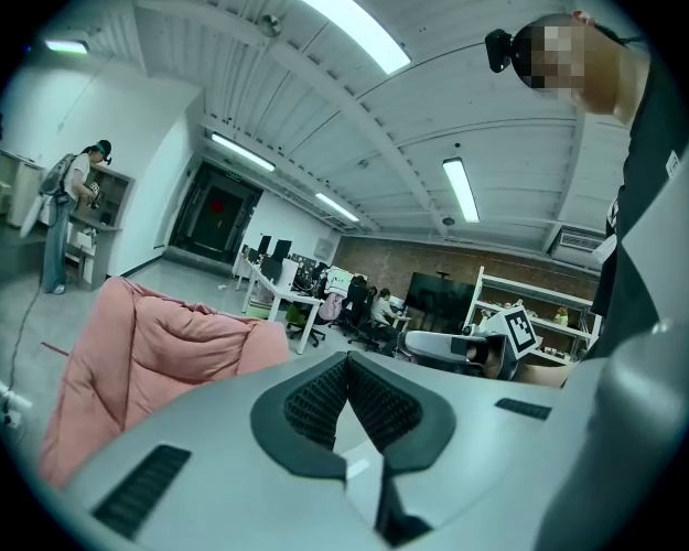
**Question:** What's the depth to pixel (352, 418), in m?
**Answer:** Roughly 1.27m.

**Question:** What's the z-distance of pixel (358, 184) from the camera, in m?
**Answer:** Approximately 3.21m.

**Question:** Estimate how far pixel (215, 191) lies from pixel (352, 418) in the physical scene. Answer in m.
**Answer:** I'd say 6.51m.

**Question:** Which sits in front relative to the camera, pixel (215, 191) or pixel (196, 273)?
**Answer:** It looks like pixel (196, 273) is nearer.

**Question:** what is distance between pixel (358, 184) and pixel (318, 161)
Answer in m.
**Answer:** Roughly 0.95m in a straight line.

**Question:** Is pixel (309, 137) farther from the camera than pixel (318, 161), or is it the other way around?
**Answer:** It would be pixel (318, 161).

